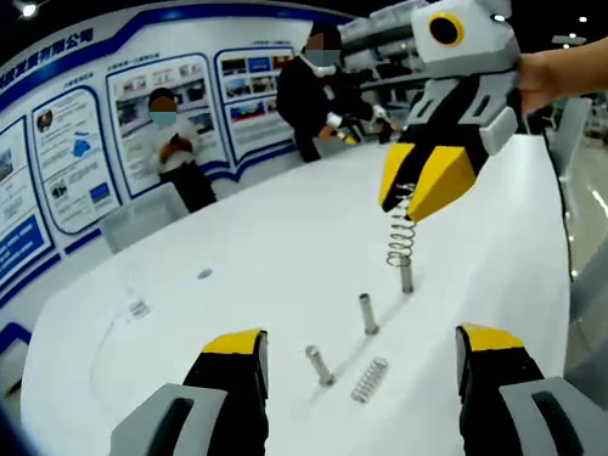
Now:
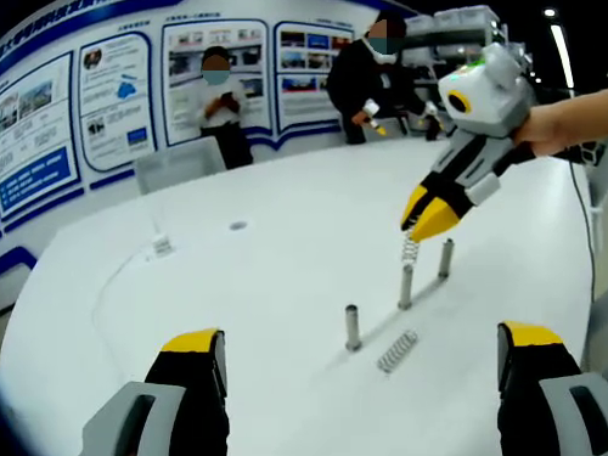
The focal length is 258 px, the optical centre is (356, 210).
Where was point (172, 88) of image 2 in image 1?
[124, 138]
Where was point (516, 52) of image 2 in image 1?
hidden
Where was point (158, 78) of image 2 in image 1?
[110, 130]
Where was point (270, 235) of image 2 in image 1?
[235, 278]
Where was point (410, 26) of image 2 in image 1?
[346, 32]
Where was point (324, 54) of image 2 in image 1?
[266, 76]
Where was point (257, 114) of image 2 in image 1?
[211, 149]
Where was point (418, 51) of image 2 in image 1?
[360, 55]
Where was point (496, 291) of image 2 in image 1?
[466, 294]
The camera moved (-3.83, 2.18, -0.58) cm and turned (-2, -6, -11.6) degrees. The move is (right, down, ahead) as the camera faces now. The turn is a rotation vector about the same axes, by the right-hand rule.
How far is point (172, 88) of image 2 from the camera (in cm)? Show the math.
In image 1: (124, 138)
Lens distortion: too large to triangulate
Estimated depth: about 145.8 cm
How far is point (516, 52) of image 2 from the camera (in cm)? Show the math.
In image 1: hidden, so can't triangulate
Estimated depth: about 243.0 cm
